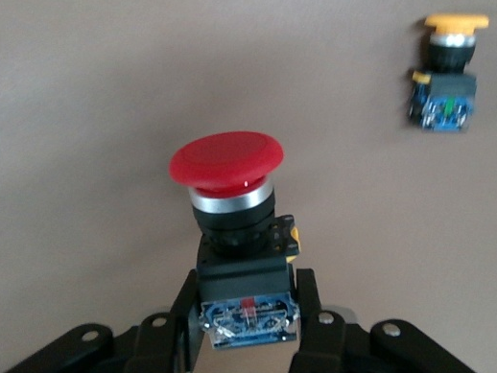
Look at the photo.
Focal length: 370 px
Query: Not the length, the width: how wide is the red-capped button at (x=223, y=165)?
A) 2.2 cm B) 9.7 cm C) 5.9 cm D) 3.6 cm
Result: D
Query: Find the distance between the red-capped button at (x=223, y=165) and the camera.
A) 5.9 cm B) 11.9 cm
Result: B
